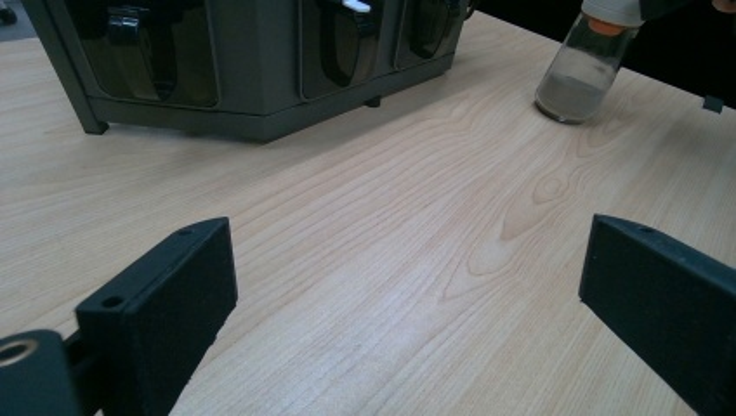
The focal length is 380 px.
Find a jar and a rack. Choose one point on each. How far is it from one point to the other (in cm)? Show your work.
Jar: pixel (577, 73), depth ≈ 34.9 cm
Rack: pixel (243, 66), depth ≈ 25.2 cm
Difference across the image ≈ 27.9 cm
Depth difference = 34.9 − 25.2 = 9.7 cm
Straight-line distance = √(difference across the image² + depth difference²) = √(27.9² + 9.7²) = 29.5 cm
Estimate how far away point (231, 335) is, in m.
0.181
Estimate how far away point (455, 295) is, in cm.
21.2
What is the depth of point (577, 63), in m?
0.345
